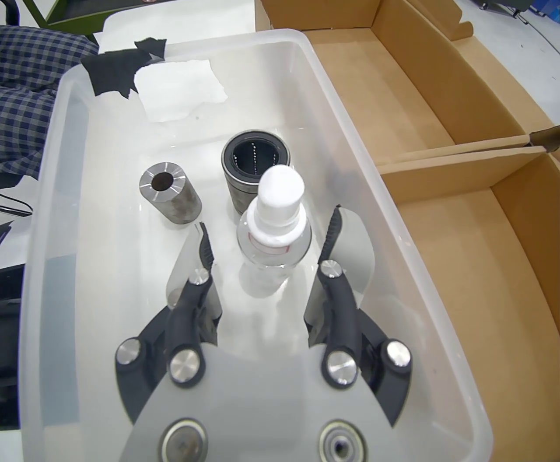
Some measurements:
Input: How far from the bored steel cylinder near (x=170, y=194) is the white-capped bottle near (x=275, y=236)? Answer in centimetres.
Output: About 11.5 cm apart.
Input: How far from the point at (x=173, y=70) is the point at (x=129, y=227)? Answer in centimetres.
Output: About 14.9 cm apart.
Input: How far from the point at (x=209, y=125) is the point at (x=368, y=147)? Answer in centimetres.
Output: About 18.6 cm apart.
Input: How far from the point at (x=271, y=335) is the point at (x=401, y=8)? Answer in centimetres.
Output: About 47.0 cm apart.
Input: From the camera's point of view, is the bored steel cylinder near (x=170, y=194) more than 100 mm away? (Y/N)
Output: Y
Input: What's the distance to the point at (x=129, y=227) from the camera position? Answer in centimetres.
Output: 20.4 cm or so.
